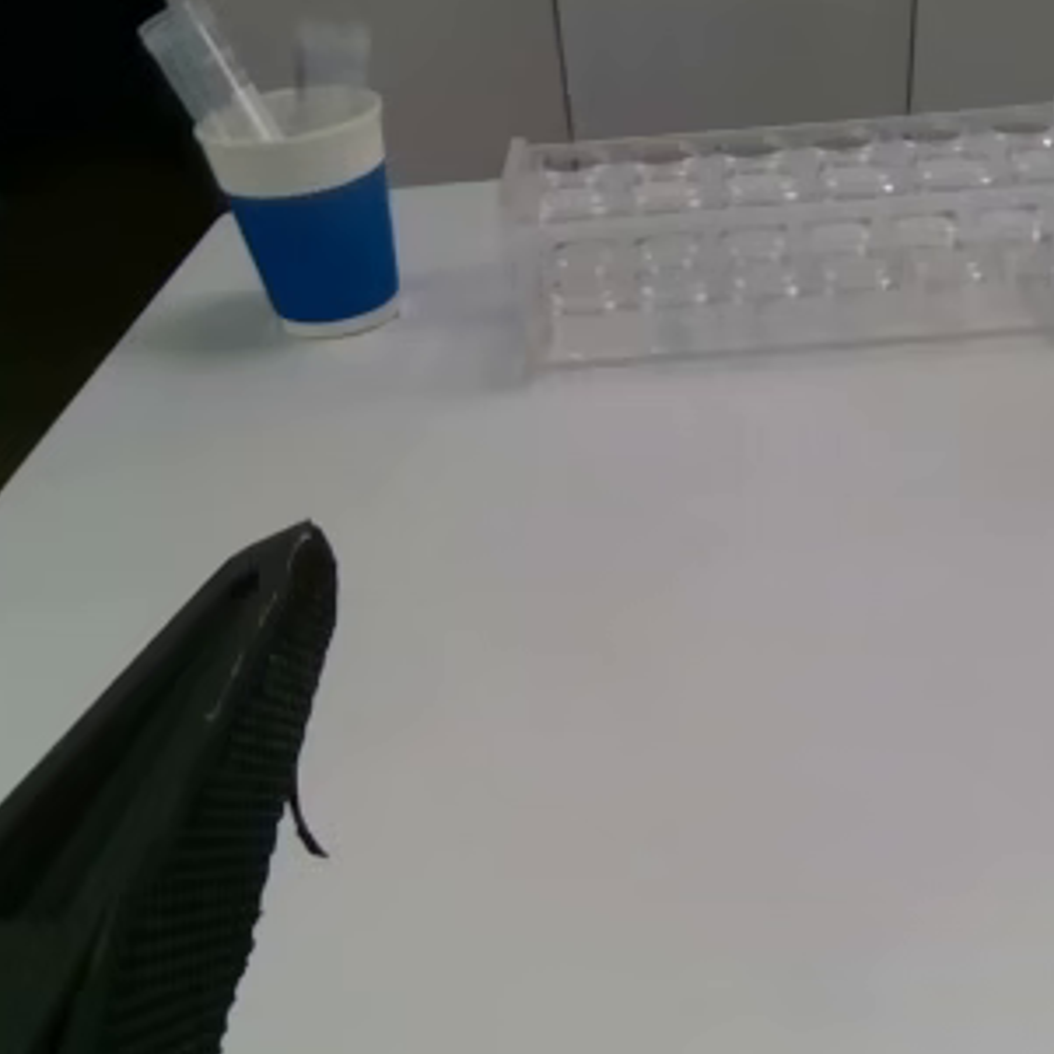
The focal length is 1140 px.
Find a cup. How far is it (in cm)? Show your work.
Pixel: (302, 180)
Edges: (286, 92), (310, 332)
Size in the image = sqrt((310 - 286)^2 + (332 - 92)^2) = 241 px
Physical size ≈ 10.6 cm
Depth = focal length * physical size / size in the image = 1140 * 10.6 / 241 = 50.1 cm
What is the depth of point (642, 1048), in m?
0.243
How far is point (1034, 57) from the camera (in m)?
1.179
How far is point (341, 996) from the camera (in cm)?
25.9
